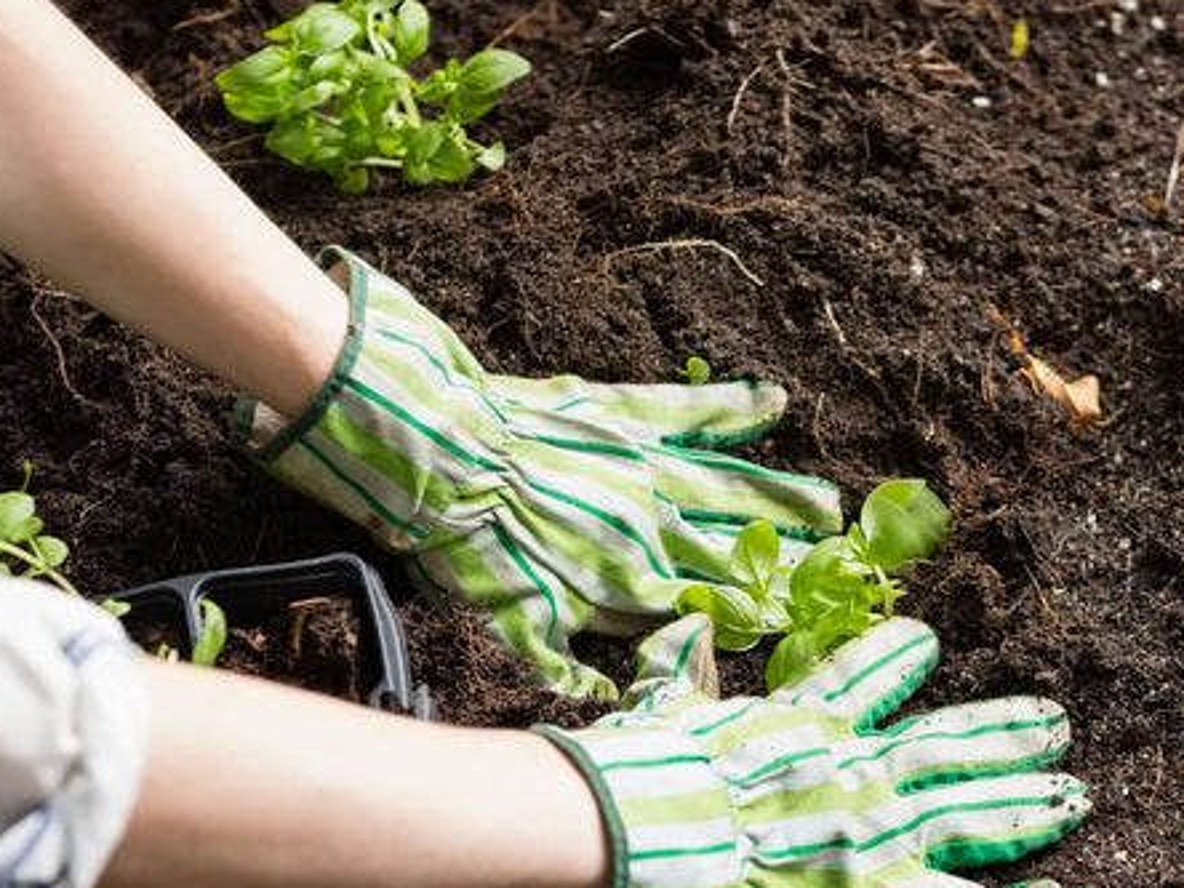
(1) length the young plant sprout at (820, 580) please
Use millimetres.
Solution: Maybe 99 millimetres.
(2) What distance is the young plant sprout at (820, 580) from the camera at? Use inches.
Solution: Roughly 36 inches from the viewpoint.
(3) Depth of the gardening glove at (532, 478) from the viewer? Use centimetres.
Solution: I'd say 93 centimetres.
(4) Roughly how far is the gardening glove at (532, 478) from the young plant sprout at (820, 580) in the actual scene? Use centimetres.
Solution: ~11 centimetres
